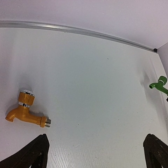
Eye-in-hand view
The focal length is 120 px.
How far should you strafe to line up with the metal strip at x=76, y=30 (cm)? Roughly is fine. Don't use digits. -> nine centimetres to the left
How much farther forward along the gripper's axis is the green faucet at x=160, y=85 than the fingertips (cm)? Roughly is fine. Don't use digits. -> thirty-four centimetres
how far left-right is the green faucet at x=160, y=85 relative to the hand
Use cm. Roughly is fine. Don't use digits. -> twenty-six centimetres to the right
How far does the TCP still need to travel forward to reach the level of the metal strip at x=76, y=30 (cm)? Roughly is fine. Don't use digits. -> forty-two centimetres
